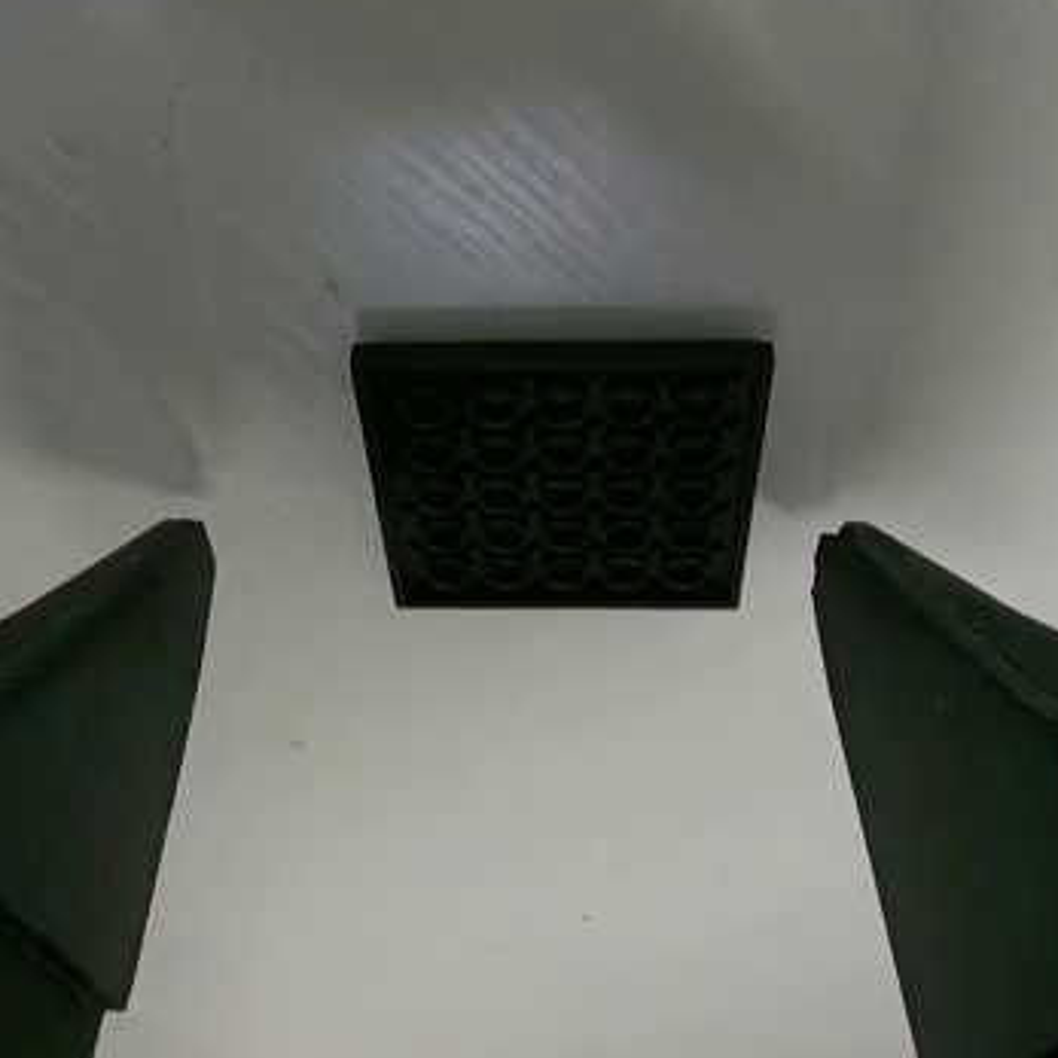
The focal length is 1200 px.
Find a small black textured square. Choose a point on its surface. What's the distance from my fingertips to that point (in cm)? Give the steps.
Where the fingertips would meet: at (509, 540), depth: about 14.9 cm
Small black textured square: at (553, 474), depth: about 15.0 cm
Forward = object depth - fingertip depth = 15.0 - 14.9 = 0.1 cm
Right of the fingertips: about 0.6 cm
Down from the fingertips: about -0.8 cm
Straight-line distance = sqrt(forward^2 + right^2 + down^2) = sqrt(0.1^2 + 0.6^2 + (-0.8)^2) = 1.0 cm
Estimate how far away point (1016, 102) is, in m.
0.115
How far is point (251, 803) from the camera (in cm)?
22.0
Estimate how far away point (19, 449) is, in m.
0.153
